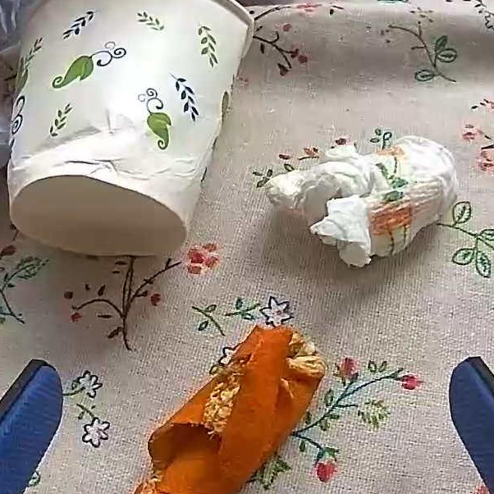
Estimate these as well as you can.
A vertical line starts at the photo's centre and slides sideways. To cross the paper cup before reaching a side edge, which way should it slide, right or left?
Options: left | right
left
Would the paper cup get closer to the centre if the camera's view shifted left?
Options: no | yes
yes
